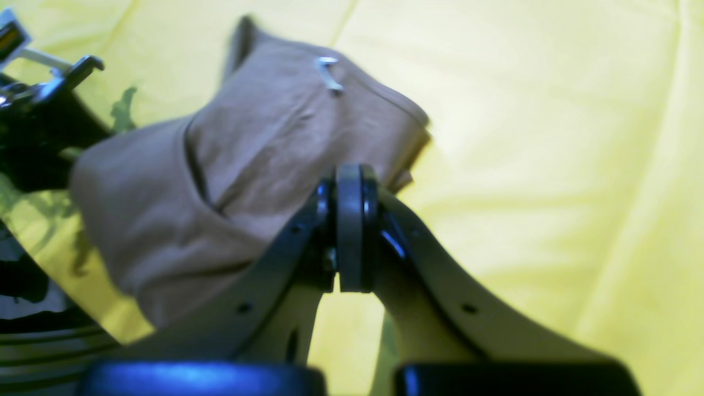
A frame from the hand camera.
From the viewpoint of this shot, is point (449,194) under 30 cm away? yes
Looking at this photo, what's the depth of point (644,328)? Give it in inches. about 7.3 in
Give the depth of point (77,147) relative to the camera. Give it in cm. about 25.3 cm
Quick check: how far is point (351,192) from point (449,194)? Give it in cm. about 15.0 cm
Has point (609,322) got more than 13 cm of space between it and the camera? yes
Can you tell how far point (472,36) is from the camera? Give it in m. about 0.258 m
